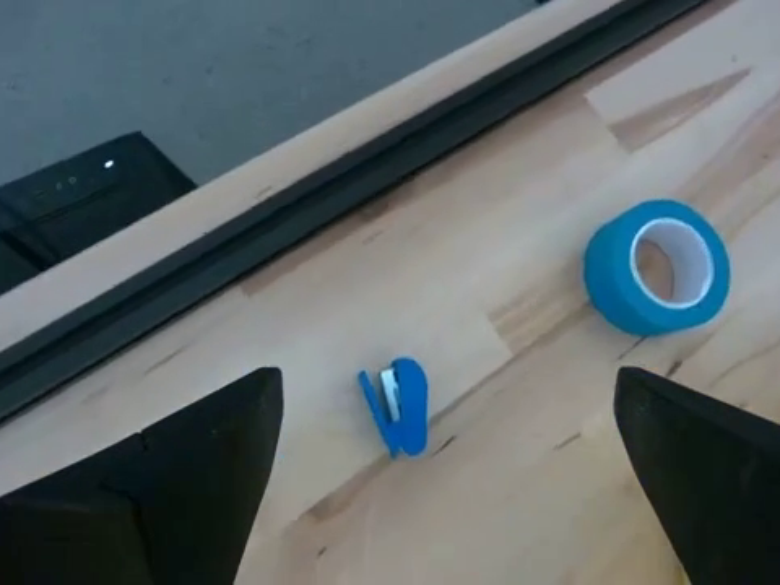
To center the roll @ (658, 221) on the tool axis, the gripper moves 10.6cm right and 0.6cm up.
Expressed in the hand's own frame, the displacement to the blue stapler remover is 1.4cm left, 5.6cm down and 8.9cm forward.
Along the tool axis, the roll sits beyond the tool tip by 14.2cm.
